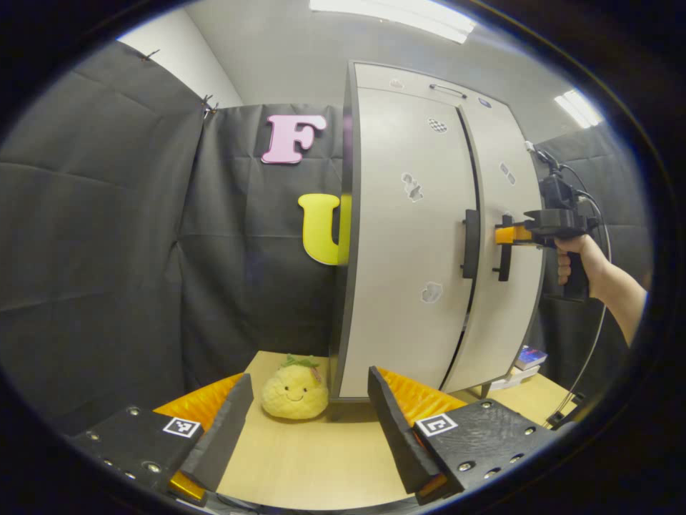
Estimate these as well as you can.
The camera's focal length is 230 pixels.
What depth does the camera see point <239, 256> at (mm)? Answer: 890 mm
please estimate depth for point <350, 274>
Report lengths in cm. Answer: 43.4 cm
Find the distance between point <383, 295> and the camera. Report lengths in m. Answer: 0.442 m
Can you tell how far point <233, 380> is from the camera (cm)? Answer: 11.6 cm
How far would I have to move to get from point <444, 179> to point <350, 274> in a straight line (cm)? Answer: 30.7 cm
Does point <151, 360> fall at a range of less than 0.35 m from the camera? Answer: no
